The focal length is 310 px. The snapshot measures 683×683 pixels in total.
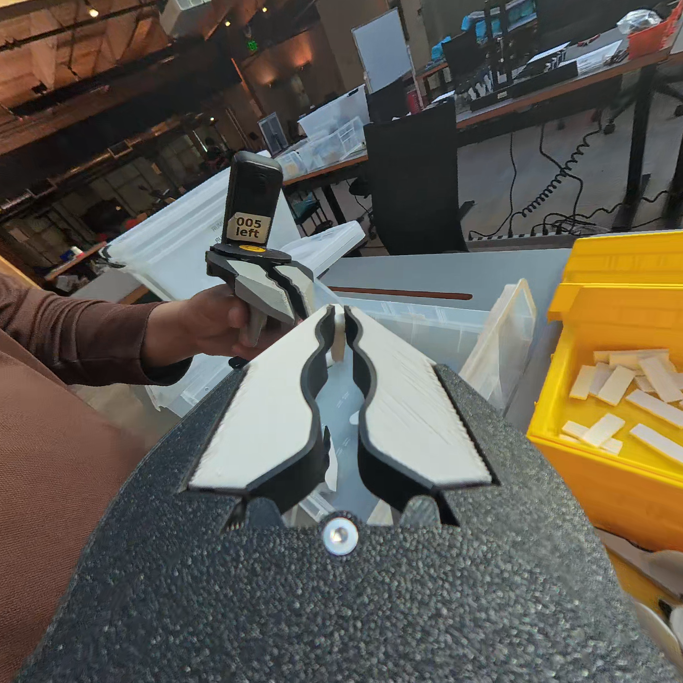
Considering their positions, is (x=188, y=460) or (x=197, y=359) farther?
(x=197, y=359)

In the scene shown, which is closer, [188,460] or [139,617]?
[139,617]

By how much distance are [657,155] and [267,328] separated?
111.60 inches

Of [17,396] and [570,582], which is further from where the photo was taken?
[17,396]

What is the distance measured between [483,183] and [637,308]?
288.5cm

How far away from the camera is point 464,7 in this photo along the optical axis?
472.1 centimetres

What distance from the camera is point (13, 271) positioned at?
3152 millimetres

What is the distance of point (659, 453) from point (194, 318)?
49.0cm

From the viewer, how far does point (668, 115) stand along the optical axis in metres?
2.155

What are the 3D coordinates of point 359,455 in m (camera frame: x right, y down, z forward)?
(0.005, 0.029, 0.079)

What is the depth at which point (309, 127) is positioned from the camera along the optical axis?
271.3 cm

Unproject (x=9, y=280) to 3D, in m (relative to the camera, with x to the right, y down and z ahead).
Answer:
(-0.371, -0.068, 0.346)

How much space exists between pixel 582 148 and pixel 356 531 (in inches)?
131.40

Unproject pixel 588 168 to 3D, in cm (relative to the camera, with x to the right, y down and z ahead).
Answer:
(172.5, -120.9, 212.9)

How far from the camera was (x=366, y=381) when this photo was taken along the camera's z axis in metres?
0.104

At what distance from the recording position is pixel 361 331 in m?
0.115

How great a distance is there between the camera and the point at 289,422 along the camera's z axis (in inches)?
3.05

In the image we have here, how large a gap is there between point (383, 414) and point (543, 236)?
6.983 ft

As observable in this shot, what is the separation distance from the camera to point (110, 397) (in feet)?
9.313

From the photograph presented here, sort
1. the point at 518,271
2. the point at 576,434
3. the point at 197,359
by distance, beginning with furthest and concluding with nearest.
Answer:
the point at 518,271 → the point at 197,359 → the point at 576,434

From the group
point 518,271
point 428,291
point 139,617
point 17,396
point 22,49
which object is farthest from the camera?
point 22,49

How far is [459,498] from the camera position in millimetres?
62

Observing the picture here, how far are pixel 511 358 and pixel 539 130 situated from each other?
141.93 inches
